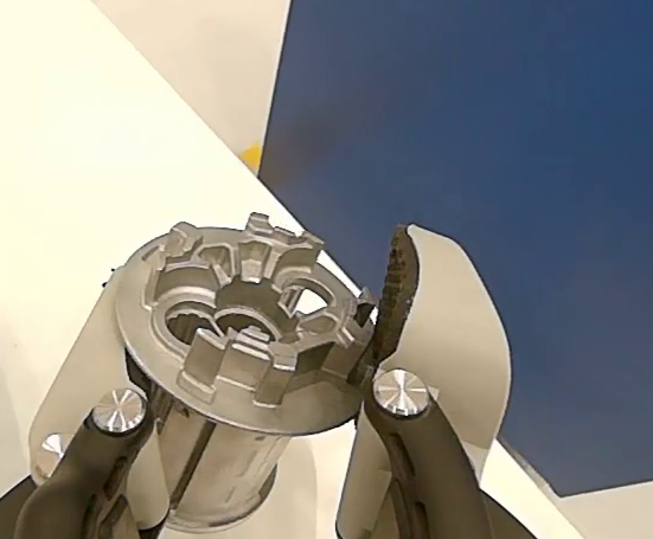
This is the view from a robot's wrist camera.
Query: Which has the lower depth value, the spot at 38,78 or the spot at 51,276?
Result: the spot at 51,276
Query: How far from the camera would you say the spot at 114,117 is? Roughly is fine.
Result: about 223mm
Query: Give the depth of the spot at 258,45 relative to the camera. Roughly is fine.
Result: about 1151mm
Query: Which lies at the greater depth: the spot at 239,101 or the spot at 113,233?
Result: the spot at 239,101
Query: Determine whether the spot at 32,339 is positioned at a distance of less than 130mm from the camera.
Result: nope
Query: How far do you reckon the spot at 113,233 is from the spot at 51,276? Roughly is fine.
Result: about 26mm
